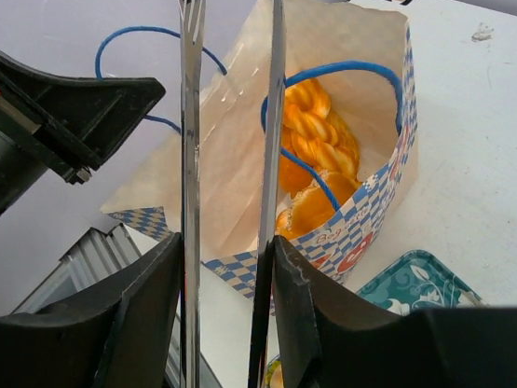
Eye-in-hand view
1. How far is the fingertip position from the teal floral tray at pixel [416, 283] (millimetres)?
around 383 mm
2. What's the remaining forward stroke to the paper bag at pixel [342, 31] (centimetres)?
around 26.7 cm
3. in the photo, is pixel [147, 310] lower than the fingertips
yes
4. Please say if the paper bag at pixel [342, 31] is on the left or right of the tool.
right
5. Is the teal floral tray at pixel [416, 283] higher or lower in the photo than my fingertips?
lower
